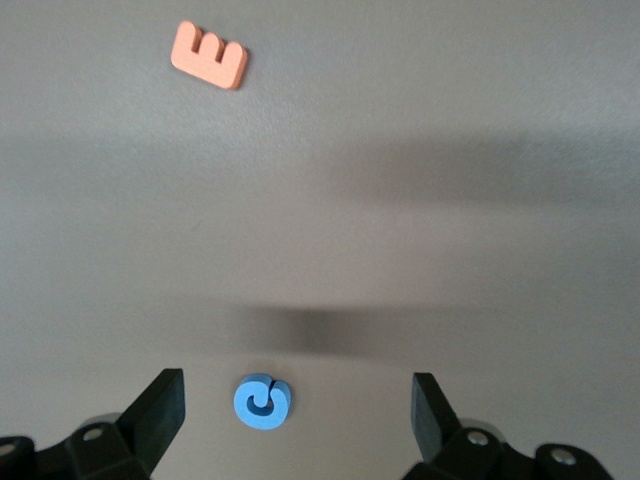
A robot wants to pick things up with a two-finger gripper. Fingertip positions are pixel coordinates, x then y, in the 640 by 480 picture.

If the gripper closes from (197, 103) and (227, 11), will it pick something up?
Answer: Yes

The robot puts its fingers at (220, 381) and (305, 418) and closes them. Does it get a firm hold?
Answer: Yes

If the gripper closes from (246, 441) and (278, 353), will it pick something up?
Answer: Yes

